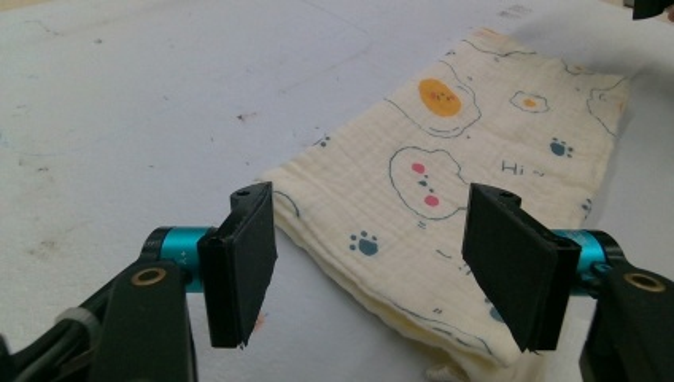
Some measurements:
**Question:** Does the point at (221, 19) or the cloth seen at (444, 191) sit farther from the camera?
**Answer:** point at (221, 19)

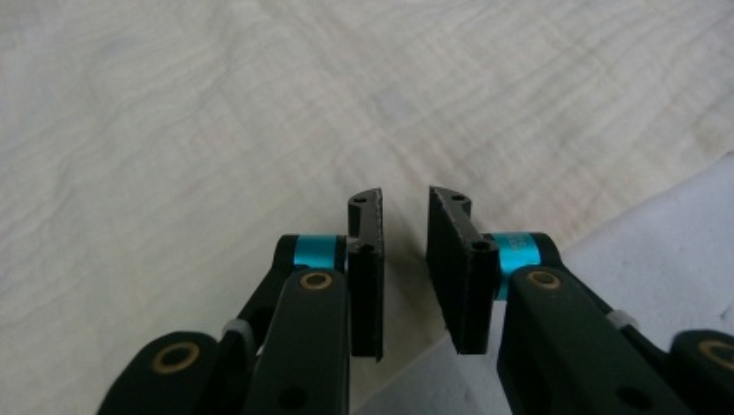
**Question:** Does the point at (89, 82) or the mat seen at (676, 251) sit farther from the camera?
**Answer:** point at (89, 82)

